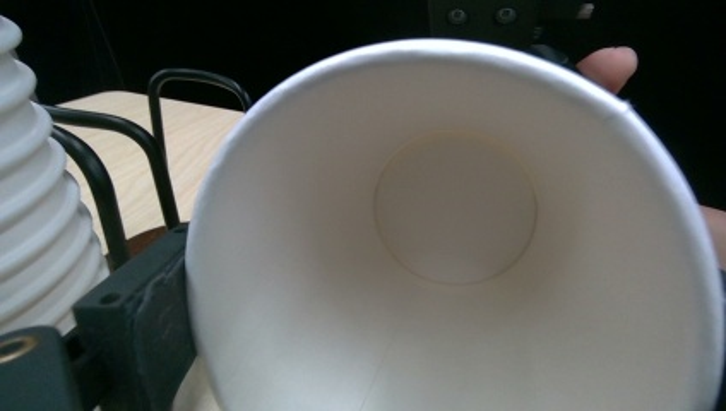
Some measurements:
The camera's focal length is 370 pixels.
depth from camera for pixel (x=321, y=350)
Answer in millimetres. No need to be exact. 89
Find the real distance, not the image one, between pixel (x=559, y=374) and pixel (x=242, y=348). Answer in millimetres. No need to be exact. 63
So how far away from us is pixel (x=192, y=127) in this picture? Answer in millimetres. No need to be exact. 464
What is the depth value of pixel (x=242, y=348)? Answer in millimetres. No need to be exact. 76
Camera-to-pixel (x=149, y=341) range? Answer in millimetres. No need to be exact. 60
Pixel (x=560, y=322) — depth? Answer in millimetres. No need to be exact. 75
